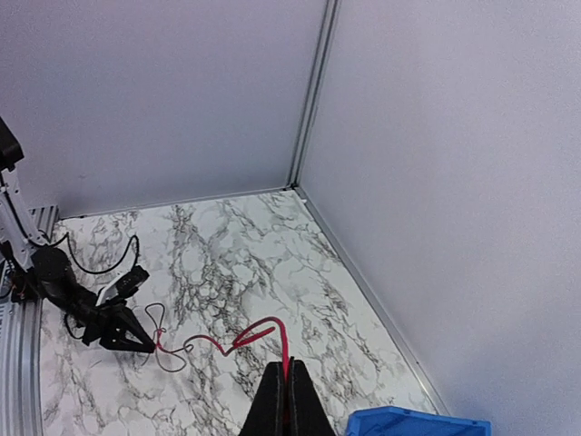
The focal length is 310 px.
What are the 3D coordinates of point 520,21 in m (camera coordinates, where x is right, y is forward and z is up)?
(0.329, 0.287, 0.269)

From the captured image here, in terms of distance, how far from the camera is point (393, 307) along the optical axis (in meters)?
0.639

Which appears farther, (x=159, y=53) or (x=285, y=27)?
(x=285, y=27)

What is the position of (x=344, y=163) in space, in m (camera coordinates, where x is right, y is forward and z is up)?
(0.150, 0.748, 0.129)

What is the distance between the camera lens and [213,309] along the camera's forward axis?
23.64 inches

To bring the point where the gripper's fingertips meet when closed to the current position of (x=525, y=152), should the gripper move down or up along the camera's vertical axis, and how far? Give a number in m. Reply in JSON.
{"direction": "up", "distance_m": 0.140}

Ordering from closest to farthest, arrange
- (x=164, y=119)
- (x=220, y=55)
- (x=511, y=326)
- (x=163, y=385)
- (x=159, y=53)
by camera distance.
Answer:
(x=511, y=326), (x=163, y=385), (x=159, y=53), (x=220, y=55), (x=164, y=119)

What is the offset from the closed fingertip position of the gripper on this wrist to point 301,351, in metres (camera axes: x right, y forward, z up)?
(0.035, 0.470, -0.207)

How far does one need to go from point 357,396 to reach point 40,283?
0.563 metres

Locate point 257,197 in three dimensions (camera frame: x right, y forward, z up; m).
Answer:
(-0.073, 0.895, 0.052)

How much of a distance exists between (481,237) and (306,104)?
23.40 inches

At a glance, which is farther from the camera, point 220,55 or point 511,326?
point 220,55

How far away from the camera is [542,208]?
1.059 feet

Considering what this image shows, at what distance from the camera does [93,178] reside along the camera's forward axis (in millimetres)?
731

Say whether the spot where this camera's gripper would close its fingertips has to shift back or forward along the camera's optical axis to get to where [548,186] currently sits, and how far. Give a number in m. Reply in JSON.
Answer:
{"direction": "forward", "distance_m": 0.217}

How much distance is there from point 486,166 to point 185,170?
0.727 meters

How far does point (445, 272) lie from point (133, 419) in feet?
1.945

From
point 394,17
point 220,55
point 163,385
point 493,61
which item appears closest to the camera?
point 493,61

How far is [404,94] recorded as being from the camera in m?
0.533

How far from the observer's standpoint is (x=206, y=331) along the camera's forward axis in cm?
56.0

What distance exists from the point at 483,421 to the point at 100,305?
64.3 cm

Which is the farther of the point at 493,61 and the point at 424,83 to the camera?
the point at 424,83

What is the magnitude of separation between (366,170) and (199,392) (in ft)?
1.841

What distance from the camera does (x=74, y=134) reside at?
2.087ft

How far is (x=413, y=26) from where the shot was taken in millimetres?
472

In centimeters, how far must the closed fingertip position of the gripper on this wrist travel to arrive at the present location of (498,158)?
44.7

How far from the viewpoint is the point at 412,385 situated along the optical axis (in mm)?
528
